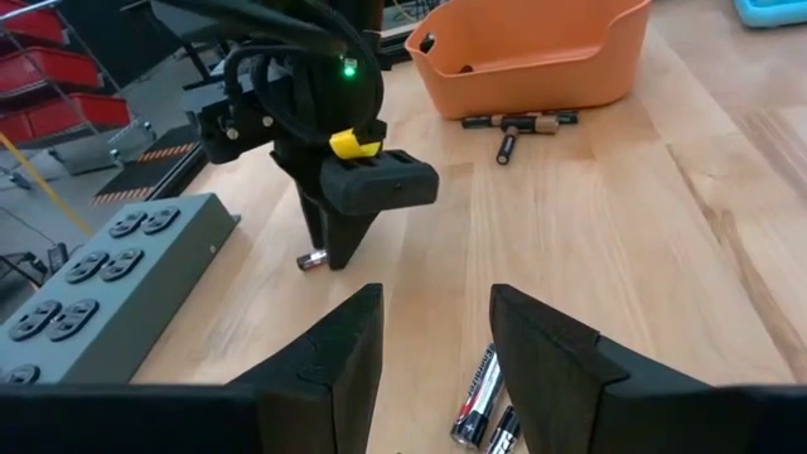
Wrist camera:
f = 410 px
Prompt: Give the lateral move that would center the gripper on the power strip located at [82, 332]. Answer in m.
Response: left: 0.231 m

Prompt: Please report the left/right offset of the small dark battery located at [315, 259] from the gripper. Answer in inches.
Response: left: 3.2 in

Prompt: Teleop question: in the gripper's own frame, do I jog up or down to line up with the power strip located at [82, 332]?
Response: down

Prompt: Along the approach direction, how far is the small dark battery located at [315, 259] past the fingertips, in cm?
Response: approximately 19.2 cm

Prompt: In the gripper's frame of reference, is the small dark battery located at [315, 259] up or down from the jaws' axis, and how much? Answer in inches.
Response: down: 2.8 in

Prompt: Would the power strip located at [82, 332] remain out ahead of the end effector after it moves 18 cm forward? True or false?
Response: false

